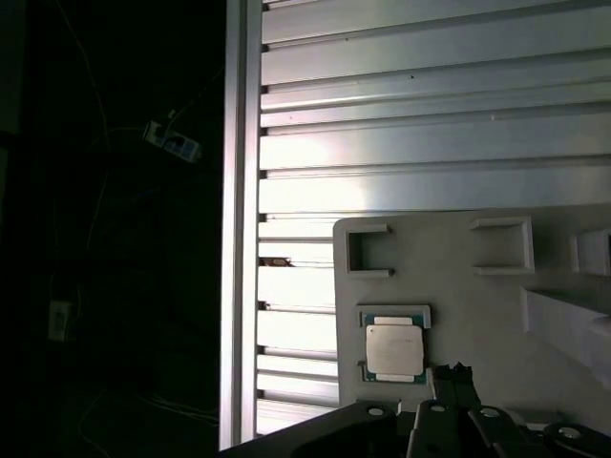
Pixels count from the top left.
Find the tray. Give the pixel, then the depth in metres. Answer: [477, 316], 0.277 m
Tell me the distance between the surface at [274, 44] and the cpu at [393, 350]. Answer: 0.286 m.
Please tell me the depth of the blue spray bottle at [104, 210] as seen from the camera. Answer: I can't spot any blue spray bottle.
